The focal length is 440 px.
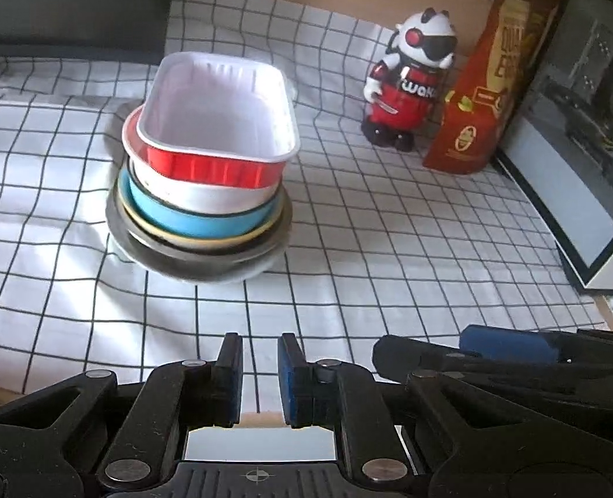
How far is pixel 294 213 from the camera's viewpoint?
1.712 ft

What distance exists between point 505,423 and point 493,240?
23.60 inches

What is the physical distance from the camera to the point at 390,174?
0.656 m

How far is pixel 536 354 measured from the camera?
17.2 centimetres

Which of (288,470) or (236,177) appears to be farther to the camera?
(236,177)

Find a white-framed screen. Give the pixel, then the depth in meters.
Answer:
(604,116), 0.549 meters

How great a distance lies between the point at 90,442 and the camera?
0.069 m

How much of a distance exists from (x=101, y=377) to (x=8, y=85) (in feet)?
2.038

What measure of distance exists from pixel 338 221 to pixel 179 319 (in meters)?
0.245

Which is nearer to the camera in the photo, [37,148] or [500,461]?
[500,461]

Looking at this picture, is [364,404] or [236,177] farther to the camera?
[236,177]

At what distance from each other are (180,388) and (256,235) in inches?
11.45

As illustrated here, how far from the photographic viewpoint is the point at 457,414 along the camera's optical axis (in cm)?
7.7

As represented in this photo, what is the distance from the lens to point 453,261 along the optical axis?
21.76 inches

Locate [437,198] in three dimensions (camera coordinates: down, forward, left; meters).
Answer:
(-0.078, 0.651, -0.206)

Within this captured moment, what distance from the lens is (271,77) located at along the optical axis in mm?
395

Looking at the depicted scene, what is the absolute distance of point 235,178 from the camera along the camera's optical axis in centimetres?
30.4

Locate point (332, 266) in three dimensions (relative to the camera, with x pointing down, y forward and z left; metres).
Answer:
(0.019, 0.480, -0.029)
